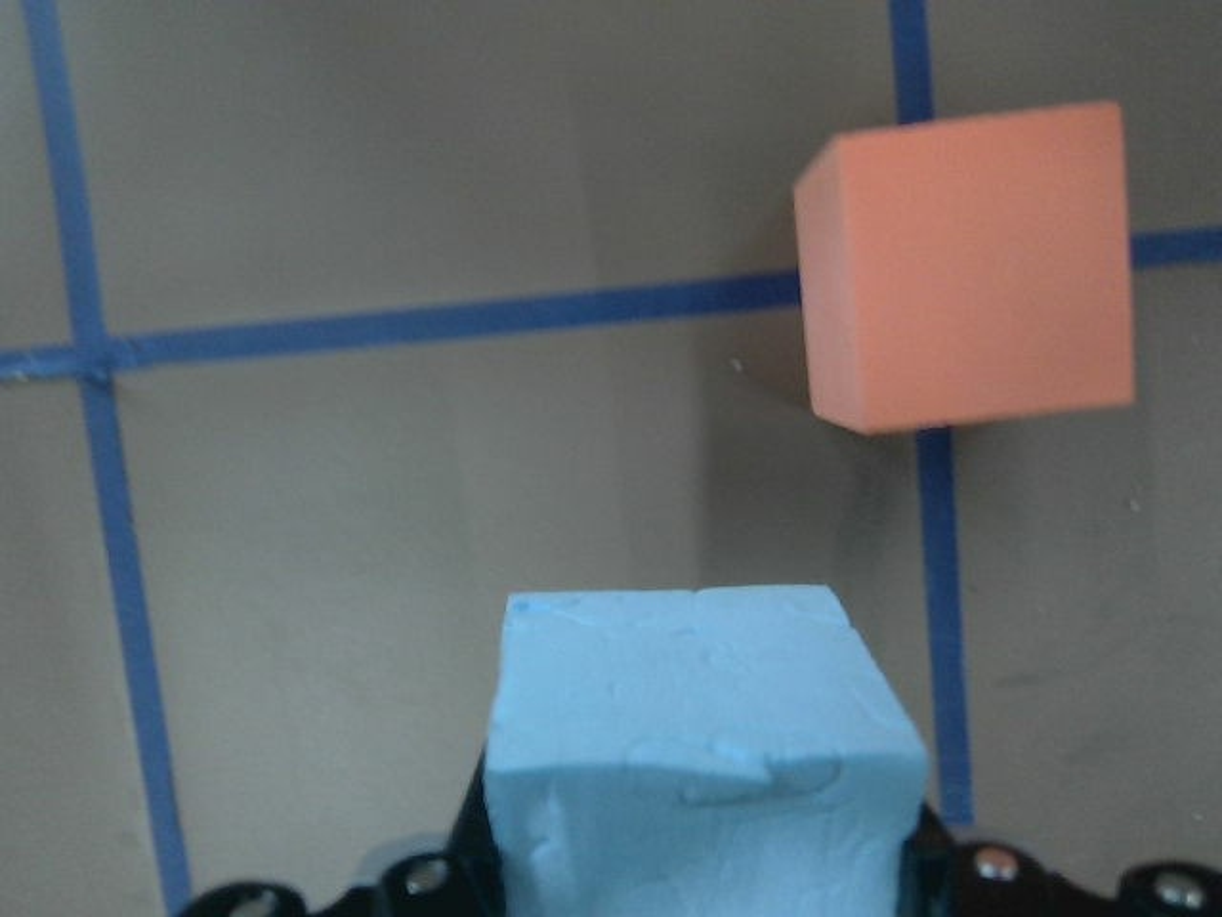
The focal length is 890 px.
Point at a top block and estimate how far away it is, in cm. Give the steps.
Position in the image: (965, 239)
Edges: (803, 286), (1128, 253)
Size in the image = √((1128 - 803)² + (286 - 253)²) = 327 px
Actual size ≈ 7.5 cm
Distance from the camera = focal length · actual size / size in the image = 890 · 7.5 / 327 = 20.4 cm
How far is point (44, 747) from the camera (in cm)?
27.4
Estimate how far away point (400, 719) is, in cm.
26.9
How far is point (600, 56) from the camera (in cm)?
24.4
